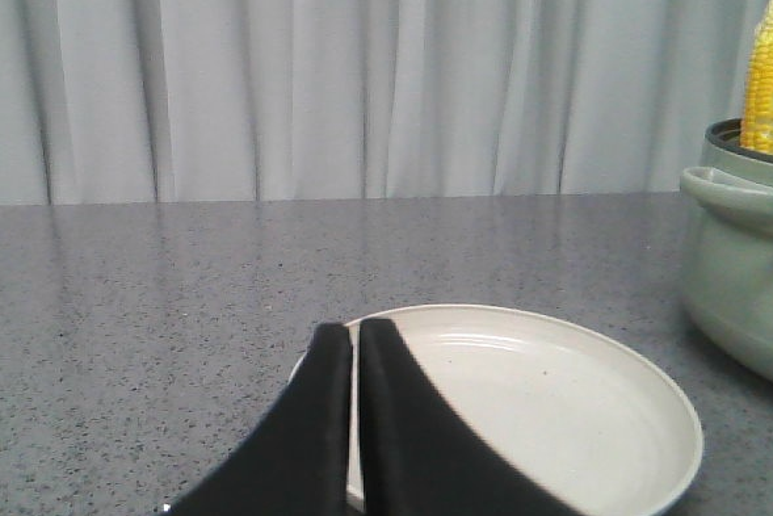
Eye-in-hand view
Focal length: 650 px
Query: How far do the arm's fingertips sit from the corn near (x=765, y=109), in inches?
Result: About 14.7 in straight-line.
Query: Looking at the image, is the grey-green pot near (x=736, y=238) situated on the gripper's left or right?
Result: Right.
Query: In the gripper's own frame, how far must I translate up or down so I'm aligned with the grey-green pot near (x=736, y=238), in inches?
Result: It's 3.2 in down in the gripper's frame.
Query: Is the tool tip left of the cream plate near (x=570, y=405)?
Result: Yep
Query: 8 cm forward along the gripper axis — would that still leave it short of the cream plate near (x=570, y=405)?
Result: Yep
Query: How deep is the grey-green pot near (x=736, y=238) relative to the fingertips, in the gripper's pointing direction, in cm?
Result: 22.4 cm from the fingertips.
